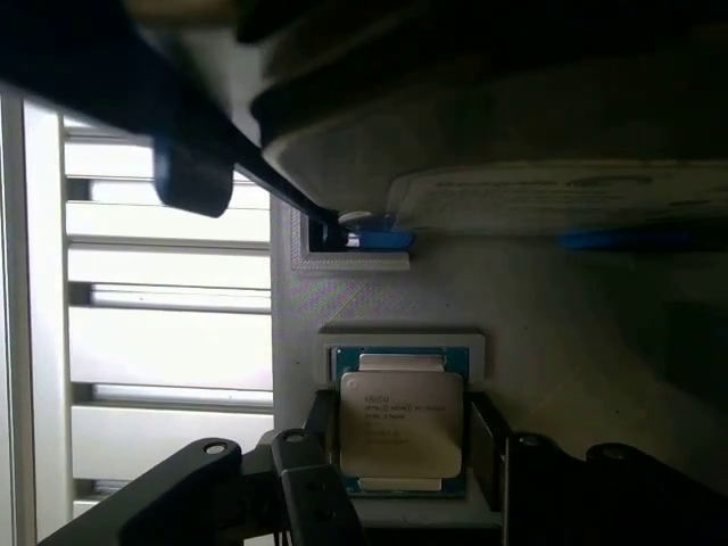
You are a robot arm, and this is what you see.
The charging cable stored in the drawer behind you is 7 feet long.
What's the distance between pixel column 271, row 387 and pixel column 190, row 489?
approximately 3.4 in

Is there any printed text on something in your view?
Yes, there is printed text in view.

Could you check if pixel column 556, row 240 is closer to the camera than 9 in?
yes

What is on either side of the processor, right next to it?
The black gripper fingers

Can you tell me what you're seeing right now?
I see a square metal-topped computer processor in a grey holder between my black gripper fingers, with white slats off to the left and a blurry grey and blue object overhead.

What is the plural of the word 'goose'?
Geese

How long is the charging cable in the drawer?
The charging cable is 7 feet long.

